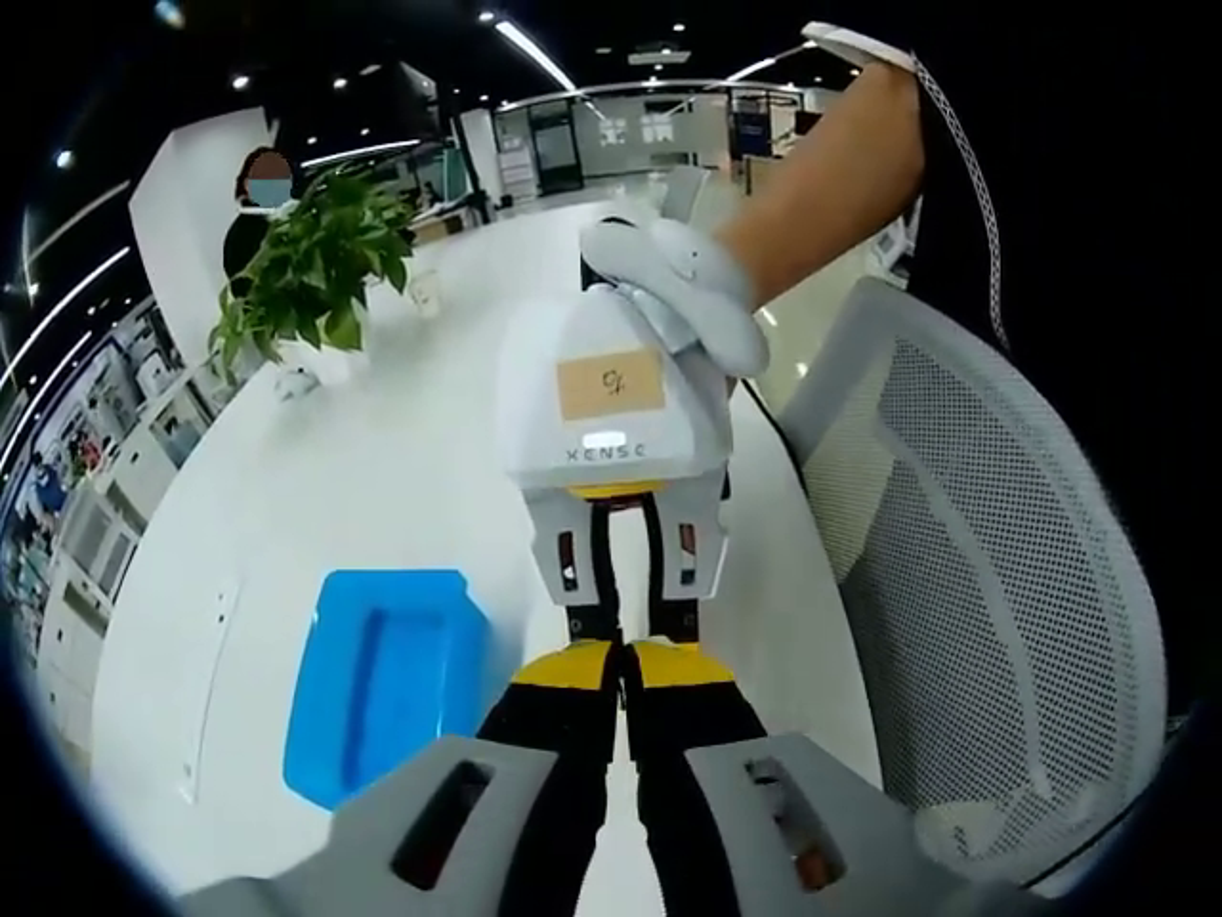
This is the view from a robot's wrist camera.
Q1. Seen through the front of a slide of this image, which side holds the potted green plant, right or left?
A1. left

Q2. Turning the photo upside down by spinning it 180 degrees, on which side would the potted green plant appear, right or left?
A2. right

